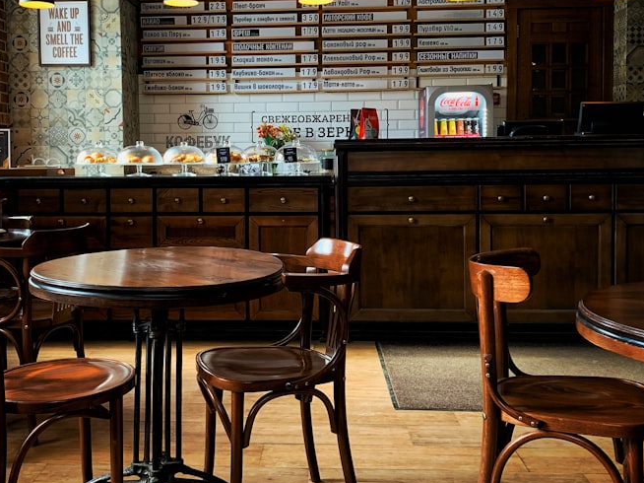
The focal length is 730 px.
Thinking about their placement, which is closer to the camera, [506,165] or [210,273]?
[210,273]

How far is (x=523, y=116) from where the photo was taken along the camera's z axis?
276 inches

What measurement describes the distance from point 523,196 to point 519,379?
95.4 inches

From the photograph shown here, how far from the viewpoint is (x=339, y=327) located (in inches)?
91.2

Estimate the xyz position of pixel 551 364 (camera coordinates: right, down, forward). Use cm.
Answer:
(125, 67, 415)

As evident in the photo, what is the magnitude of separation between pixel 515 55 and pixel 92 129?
13.2 ft

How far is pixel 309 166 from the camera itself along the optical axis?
586 cm

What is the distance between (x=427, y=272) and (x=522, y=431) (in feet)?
4.36

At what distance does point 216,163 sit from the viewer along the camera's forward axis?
5.60 meters

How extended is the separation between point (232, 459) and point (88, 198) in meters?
2.84

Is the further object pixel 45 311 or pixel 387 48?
pixel 387 48

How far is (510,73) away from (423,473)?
5120 mm

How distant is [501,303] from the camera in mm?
1971

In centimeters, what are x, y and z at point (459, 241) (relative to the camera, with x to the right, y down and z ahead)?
(82, 0, 445)

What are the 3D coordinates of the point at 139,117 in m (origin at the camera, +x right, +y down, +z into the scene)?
(-1.80, -1.22, 7.10)

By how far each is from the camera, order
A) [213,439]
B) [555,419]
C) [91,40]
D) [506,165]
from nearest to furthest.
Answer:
[555,419]
[213,439]
[506,165]
[91,40]

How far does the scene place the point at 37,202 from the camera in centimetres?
452

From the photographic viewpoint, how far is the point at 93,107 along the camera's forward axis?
6550mm

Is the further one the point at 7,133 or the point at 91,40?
the point at 91,40

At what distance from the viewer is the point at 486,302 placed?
1.93 metres

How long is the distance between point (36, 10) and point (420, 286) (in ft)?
14.5

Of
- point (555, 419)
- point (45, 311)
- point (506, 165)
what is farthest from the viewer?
point (506, 165)

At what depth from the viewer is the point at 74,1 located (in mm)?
6436
